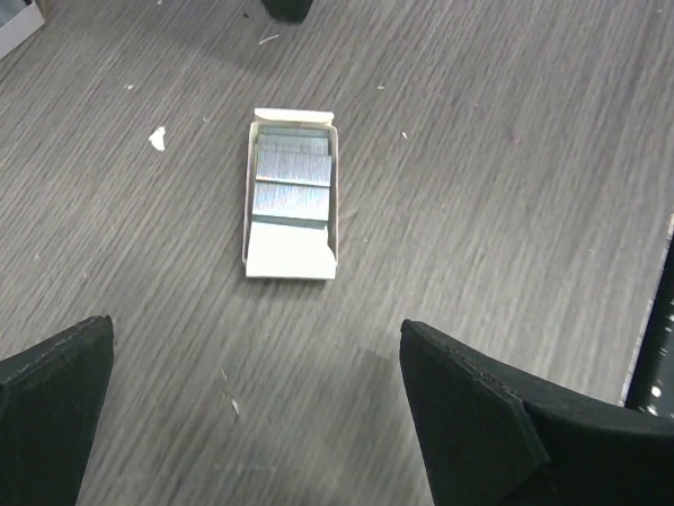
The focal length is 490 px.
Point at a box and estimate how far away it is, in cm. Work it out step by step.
Location: (286, 253)
Endpoints: (246, 193), (338, 195)
Apparent size = sqrt((338 - 246)^2 + (195 - 193)^2) = 92 px
True size: about 3.3 cm
Distance = focal length * true size / apparent size = 490 * 3.3 / 92 = 17.6 cm
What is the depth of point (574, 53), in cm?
20.7
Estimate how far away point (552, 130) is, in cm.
19.5
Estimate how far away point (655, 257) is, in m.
0.18
